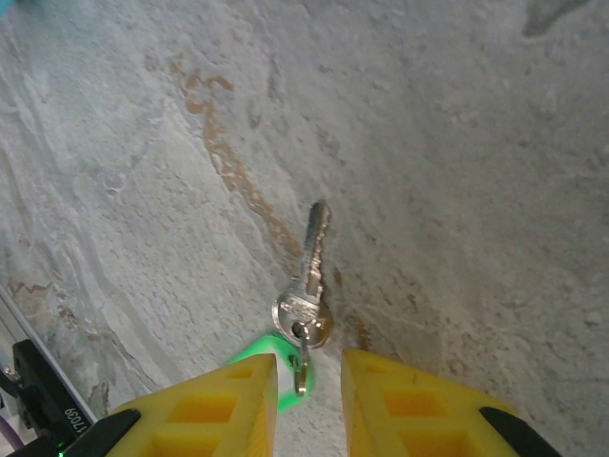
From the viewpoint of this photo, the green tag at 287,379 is 0.11 m away.
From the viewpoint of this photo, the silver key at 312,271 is 0.10 m away.
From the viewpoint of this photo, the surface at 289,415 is 0.12 m away.
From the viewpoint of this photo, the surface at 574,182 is 0.06 m away.
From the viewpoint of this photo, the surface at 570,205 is 0.06 m away.
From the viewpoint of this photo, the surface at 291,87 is 0.09 m away.
